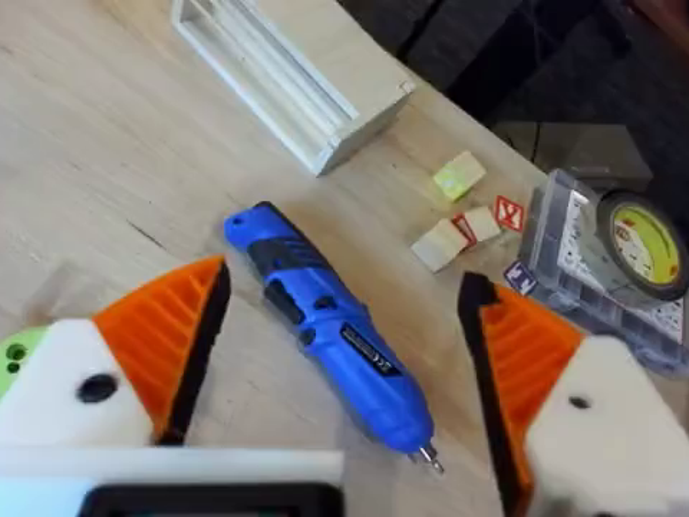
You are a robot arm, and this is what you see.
The surface at (439, 180) is it farther from camera than the surface at (19, 300)? Answer yes or no.

Yes

Say the depth of the surface at (184, 49). Answer in millimetres.

Approx. 440 mm

From this vantage point, how far off is the surface at (151, 132), in millimetres?

Approx. 397 mm

Distance from the surface at (439, 180) to the surface at (131, 216), in millimetres?

Approx. 272 mm

Would you say the surface at (688, 99) is behind the surface at (131, 216), depth-wise, from the camera's view? Answer yes or no.

Yes

